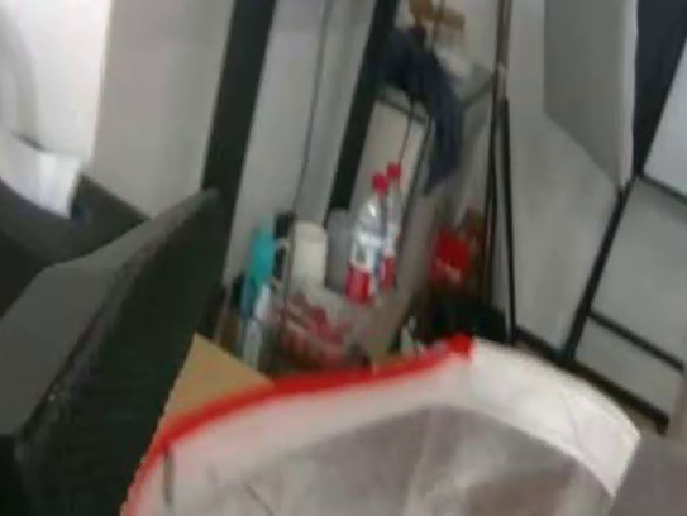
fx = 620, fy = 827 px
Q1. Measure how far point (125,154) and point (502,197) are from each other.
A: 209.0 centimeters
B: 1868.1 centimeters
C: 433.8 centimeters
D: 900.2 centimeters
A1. A: 209.0 centimeters

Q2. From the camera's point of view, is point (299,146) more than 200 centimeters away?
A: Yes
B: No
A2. B: No

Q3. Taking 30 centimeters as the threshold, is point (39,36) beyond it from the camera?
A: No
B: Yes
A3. B: Yes

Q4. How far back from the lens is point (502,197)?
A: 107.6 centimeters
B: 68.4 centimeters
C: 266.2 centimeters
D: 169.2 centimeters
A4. C: 266.2 centimeters

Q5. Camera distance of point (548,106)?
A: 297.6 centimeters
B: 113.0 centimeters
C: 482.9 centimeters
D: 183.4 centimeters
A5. D: 183.4 centimeters

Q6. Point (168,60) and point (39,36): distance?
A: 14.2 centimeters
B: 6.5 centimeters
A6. A: 14.2 centimeters

